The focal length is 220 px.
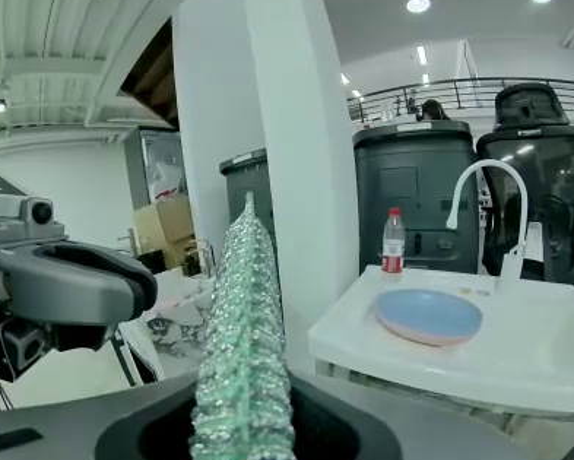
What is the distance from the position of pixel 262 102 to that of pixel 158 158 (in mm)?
1744

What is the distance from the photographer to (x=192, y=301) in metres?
0.57

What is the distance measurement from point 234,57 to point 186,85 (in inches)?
16.22

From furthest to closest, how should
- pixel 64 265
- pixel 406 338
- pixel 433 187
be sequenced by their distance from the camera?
pixel 433 187 > pixel 406 338 > pixel 64 265

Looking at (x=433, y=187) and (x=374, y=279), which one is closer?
(x=374, y=279)

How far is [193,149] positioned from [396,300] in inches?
53.66

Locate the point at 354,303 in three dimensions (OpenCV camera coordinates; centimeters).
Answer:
(17.8, 18.5, 55.2)

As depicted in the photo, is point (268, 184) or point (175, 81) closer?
point (268, 184)

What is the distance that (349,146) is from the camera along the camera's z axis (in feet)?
2.51

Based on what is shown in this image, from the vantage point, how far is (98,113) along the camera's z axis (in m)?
2.19

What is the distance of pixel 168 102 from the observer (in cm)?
237.3

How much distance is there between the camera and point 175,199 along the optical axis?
1380mm

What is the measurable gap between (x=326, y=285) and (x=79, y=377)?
1.91 metres

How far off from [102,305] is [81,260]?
0.204 feet

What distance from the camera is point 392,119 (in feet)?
2.79

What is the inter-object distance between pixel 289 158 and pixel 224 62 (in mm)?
1252

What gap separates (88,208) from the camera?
2556 mm

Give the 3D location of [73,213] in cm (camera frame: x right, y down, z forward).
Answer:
(-306.6, -35.1, 236.4)

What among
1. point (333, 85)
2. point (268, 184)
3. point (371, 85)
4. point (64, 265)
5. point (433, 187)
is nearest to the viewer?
point (64, 265)

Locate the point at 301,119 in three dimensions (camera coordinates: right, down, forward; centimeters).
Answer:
(4.9, -33.0, 64.0)

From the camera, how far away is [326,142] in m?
0.61

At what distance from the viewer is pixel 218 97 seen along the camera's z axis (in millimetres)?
1367

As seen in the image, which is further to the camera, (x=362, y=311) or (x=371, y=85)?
(x=371, y=85)
